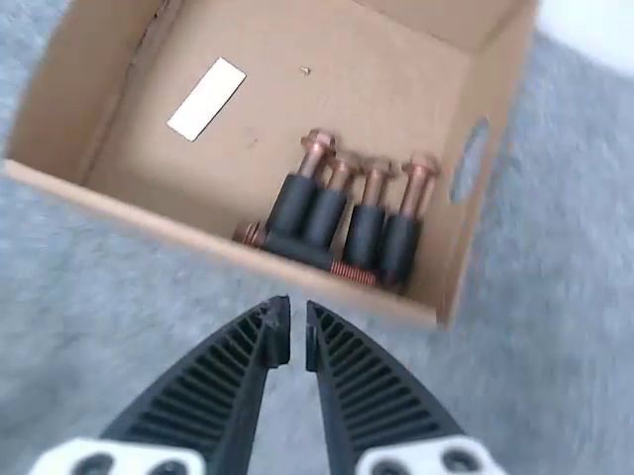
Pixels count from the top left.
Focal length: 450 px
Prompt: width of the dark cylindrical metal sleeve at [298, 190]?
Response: 1.8 cm.

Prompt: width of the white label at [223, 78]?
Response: 1.9 cm.

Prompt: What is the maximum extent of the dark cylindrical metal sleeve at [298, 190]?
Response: 3.3 cm.

